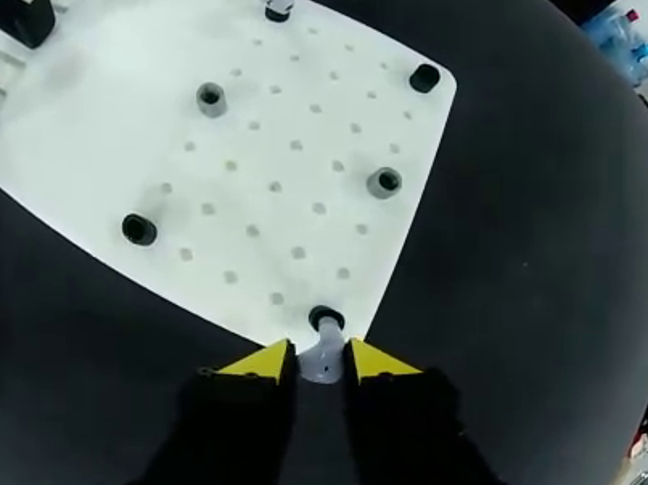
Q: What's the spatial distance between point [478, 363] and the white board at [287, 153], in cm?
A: 14.0 centimeters
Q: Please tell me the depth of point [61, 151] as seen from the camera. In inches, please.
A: 4.6 inches
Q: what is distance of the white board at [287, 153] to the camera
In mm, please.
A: 136 millimeters
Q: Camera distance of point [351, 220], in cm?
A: 14.0 centimeters
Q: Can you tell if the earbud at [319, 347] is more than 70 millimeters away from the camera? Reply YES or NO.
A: YES
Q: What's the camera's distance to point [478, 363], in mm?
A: 156 millimeters
